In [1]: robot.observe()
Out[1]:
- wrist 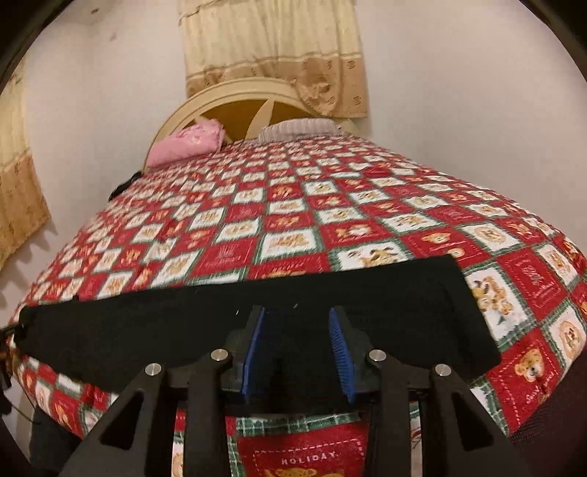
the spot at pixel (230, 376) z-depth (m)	0.068
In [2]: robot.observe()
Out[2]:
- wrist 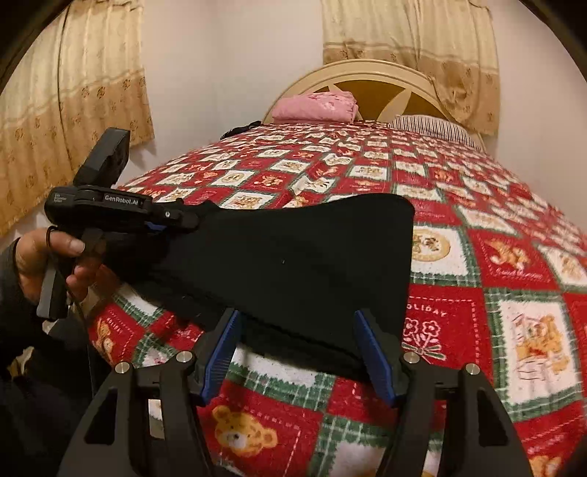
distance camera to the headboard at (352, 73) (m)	1.321
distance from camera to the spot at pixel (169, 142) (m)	1.506
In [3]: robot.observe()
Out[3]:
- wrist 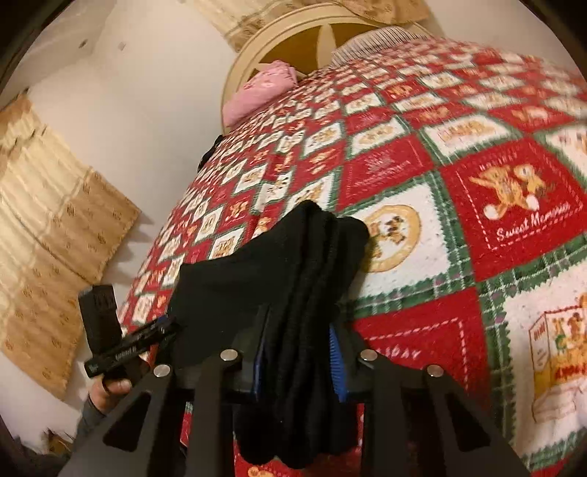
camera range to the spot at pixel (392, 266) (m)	0.118
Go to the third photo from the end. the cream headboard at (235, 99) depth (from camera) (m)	1.448
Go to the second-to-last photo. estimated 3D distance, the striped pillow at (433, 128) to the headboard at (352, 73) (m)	0.790
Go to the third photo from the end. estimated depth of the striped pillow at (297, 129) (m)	1.388
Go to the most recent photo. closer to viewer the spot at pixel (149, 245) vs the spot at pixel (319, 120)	spot at pixel (319, 120)
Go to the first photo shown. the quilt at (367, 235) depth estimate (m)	0.285
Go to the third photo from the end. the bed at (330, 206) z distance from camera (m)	0.448
